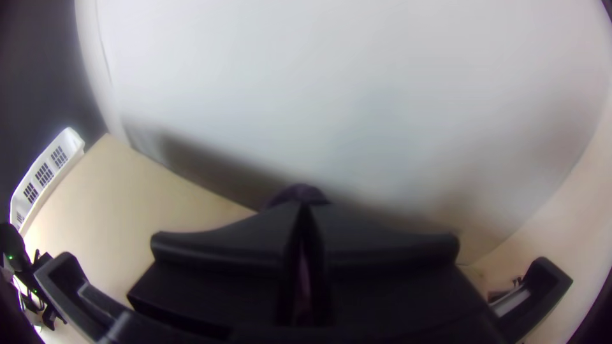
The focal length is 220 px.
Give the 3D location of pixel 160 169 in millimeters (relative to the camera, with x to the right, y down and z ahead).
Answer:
(-373, 61, 467)

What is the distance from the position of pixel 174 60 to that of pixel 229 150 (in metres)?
0.327

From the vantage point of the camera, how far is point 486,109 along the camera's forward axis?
12.19 inches

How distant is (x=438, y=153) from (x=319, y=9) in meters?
0.372

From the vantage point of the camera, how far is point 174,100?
2.009ft

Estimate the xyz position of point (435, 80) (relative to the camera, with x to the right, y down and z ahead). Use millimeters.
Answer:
(226, -115, 325)

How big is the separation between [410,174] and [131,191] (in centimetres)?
67.8

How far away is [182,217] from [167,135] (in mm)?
522

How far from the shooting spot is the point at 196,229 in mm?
369

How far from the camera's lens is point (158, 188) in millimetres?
425

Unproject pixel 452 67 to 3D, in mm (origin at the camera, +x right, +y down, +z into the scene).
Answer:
(250, -135, 298)

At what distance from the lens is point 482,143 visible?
1.156ft

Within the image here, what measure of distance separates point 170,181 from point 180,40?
36.6 cm

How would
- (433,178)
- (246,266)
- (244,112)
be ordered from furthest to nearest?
(244,112)
(433,178)
(246,266)

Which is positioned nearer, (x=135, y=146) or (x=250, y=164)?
(x=250, y=164)

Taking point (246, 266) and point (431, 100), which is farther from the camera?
point (431, 100)

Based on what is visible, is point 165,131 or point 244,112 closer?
point 244,112

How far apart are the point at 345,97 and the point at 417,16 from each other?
0.207m

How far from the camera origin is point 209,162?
742 mm

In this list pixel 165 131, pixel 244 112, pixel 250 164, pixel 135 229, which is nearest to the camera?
pixel 135 229

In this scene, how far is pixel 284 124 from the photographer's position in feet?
1.661

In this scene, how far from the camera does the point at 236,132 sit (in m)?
0.587

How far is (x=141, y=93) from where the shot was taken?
2.216ft
